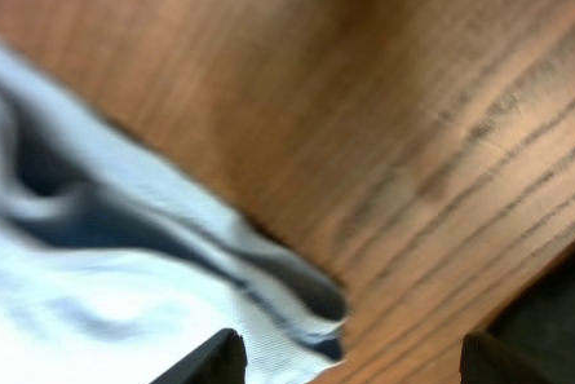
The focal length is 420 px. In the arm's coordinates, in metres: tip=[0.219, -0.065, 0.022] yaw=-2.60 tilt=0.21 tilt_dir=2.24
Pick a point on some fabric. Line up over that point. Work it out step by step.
Fabric: pixel (106, 264)
Spot straight below the gripper: (348, 256)
Error right in the image ~ -0.070 m
Error up in the image ~ -0.002 m
Image right, in the arm's axes = (cos(yaw), sin(yaw)) = (cos(-2.60), sin(-2.60)) = (-0.857, -0.516)
Image up, in the arm's axes = (-sin(yaw), cos(yaw)) = (0.516, -0.857)
Move = error right * image right + error up * image up = -0.070 * (-0.857, -0.516) + (-0.002) * (0.516, -0.857) = (0.059, 0.038) m
Goal = tip + move = (0.219, -0.065) + (0.059, 0.038) = (0.278, -0.027) m
Length of the move = sqrt(0.059**2 + 0.038**2) = 0.070 m
Lined up already (within 0.02 m)? 0.070 >= 0.02, so no
